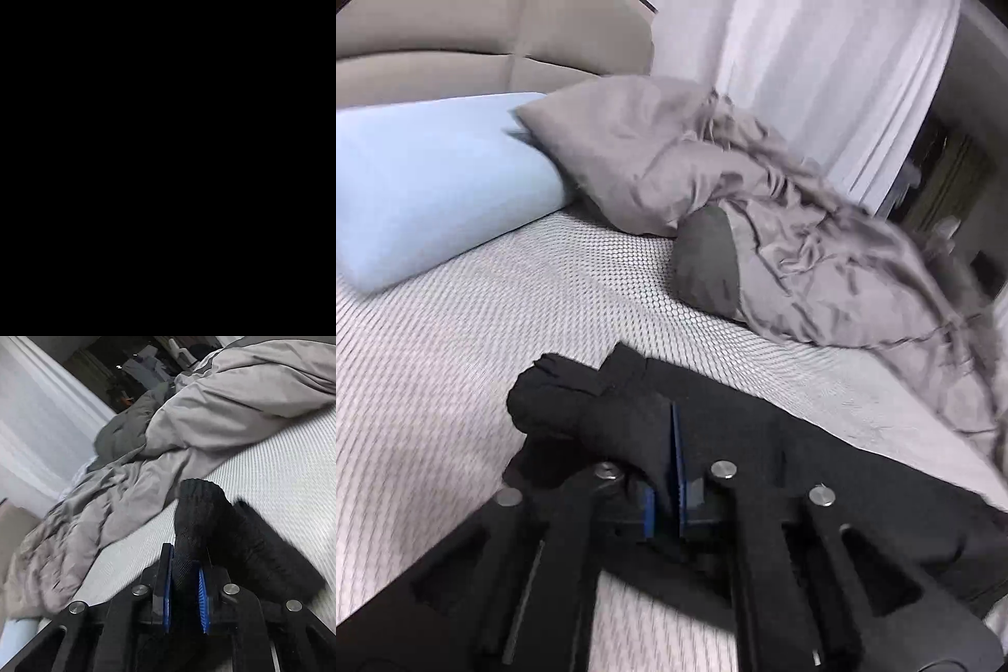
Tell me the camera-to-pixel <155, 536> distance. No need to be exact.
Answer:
Pixel <155, 536> sits about 53 centimetres away.
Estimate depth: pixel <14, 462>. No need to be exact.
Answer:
Approximately 170 centimetres.
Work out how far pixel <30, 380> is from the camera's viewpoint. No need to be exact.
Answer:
Somewhere near 133 centimetres.
